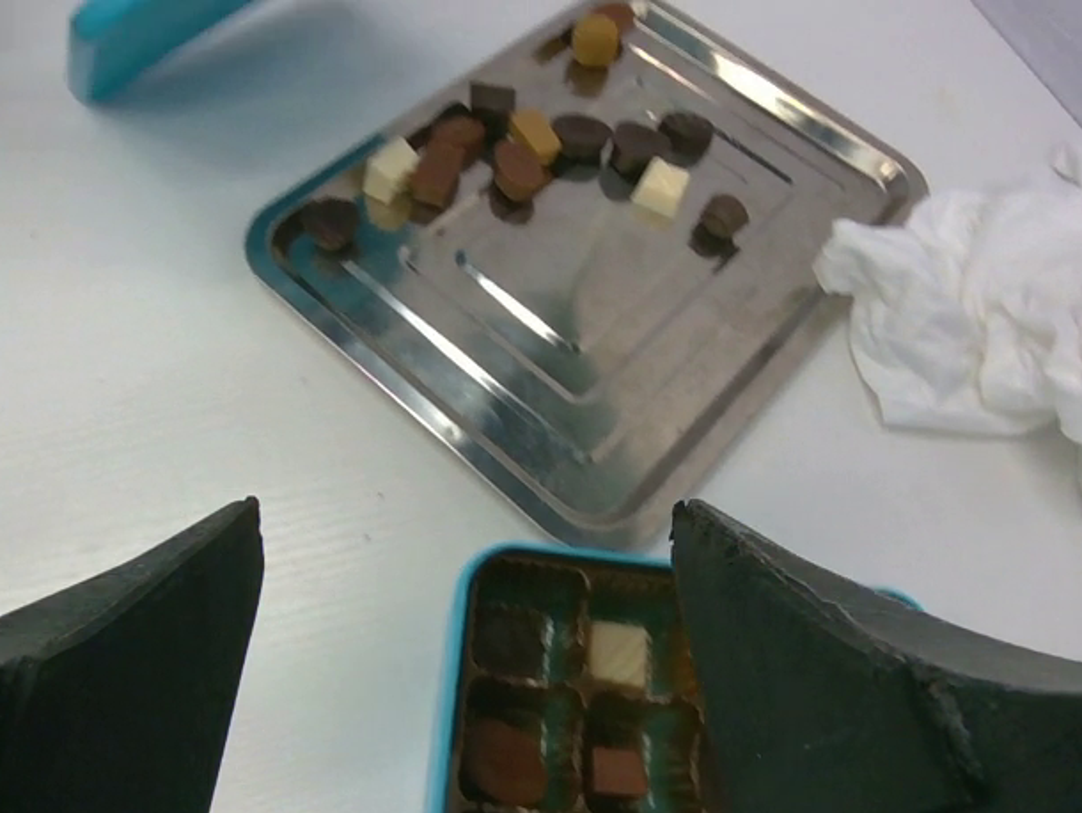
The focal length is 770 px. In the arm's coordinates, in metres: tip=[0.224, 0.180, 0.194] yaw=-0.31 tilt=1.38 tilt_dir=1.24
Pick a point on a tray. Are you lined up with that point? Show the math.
Tray: at (579, 347)
Spot straight below the gripper: (416, 683)
Offset right in the image ≈ 0.078 m
Offset up in the image ≈ 0.168 m
Image right, in the arm's axes = (cos(yaw), sin(yaw)) = (cos(-0.31), sin(-0.31)) = (0.952, -0.305)
Image up, in the arm's axes = (-sin(yaw), cos(yaw)) = (0.305, 0.952)
Move = offset right * image right + offset up * image up = 0.078 * (0.952, -0.305) + 0.168 * (0.305, 0.952) = (0.125, 0.136) m
New position = tip + move = (0.224, 0.180) + (0.125, 0.136) = (0.349, 0.316) m
Distance to move = sqrt(0.125^2 + 0.136^2) = 0.185 m
Lined up (within 0.02 m)? 0.185 >= 0.02, so no
